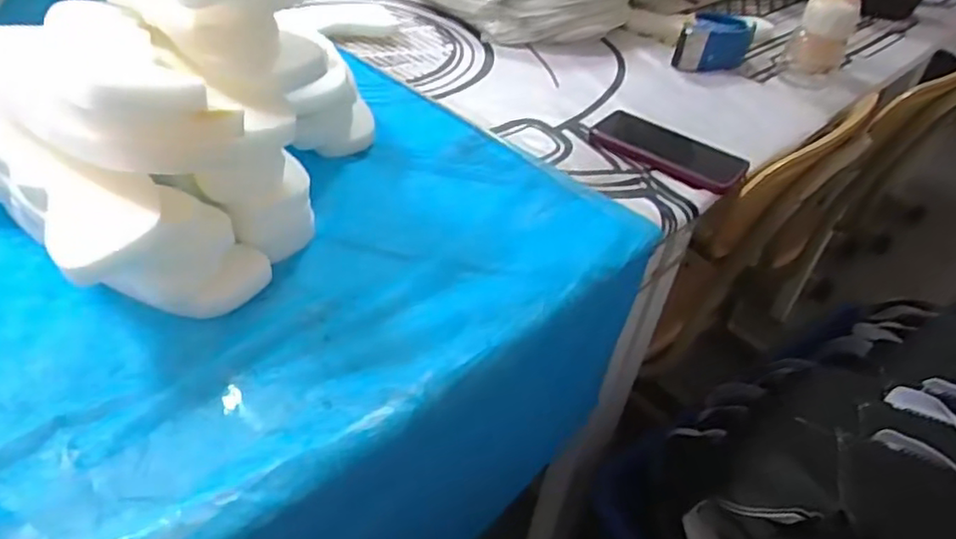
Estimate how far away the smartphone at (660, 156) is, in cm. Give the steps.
Edges: (595, 124), (740, 182)
True size across the view ~ 16.9 cm
Size in the image = sqrt((740 - 595)**2 + (182 - 124)**2) = 156 px
Focal length ~ 660 px
Distance from the camera = focal length * true size / size in the image = 660 * 16.9 / 156 = 71.5 cm
